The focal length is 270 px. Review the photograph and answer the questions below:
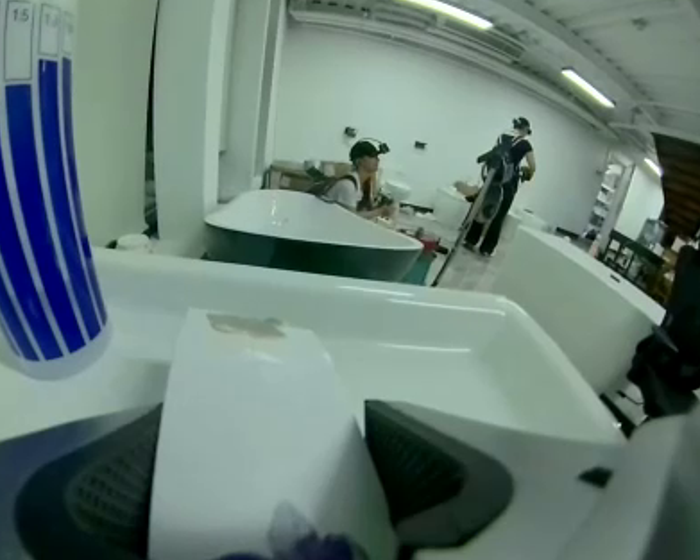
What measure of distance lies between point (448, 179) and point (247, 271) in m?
4.487

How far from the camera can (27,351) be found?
65mm

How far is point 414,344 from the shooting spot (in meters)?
0.186

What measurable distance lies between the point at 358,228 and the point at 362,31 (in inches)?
130.09

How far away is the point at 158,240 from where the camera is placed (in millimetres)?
862

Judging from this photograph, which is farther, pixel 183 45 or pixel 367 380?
pixel 183 45

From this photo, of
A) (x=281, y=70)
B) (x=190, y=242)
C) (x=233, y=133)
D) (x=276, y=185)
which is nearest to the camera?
(x=190, y=242)

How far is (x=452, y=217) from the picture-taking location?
364.7 cm

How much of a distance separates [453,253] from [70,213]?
6.010 feet

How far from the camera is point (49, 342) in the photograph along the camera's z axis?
0.072 m

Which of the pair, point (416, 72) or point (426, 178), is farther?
point (426, 178)

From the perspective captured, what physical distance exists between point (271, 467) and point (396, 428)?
3.5 cm

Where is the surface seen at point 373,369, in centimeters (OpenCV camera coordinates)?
(1.5, 5.2, 15.8)

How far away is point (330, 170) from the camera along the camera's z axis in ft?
8.067

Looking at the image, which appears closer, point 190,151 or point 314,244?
point 314,244

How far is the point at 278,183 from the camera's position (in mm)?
2389

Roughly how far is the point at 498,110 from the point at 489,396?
16.120ft

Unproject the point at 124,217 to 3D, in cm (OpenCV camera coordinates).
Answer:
(-70.3, -20.6, 65.1)

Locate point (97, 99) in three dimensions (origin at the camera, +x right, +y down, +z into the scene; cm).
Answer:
(-57.0, -45.0, 38.5)

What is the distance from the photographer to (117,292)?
13.3 cm

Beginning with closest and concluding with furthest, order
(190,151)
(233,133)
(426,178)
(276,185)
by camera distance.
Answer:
1. (190,151)
2. (233,133)
3. (276,185)
4. (426,178)

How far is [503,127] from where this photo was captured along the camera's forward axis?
382.9cm

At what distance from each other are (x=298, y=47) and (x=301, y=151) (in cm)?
137.4
